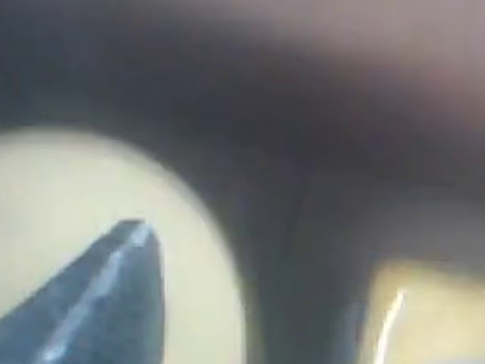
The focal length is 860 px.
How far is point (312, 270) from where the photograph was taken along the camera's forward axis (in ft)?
1.125

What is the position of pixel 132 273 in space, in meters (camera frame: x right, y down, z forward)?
(-0.013, 0.011, 0.108)

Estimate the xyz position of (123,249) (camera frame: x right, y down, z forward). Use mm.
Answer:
(-14, 8, 110)

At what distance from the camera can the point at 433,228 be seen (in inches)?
13.21

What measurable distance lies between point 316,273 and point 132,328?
9.35 inches

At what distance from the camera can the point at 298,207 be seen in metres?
0.347

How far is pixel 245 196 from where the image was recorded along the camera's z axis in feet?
1.143

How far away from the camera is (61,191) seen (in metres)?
0.194

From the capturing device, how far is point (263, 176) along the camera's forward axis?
34.9 cm

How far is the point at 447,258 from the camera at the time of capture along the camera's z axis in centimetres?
33.5

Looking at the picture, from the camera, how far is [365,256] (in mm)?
342

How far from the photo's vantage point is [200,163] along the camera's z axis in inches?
13.76

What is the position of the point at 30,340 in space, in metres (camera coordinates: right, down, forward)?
(-0.020, 0.015, 0.091)
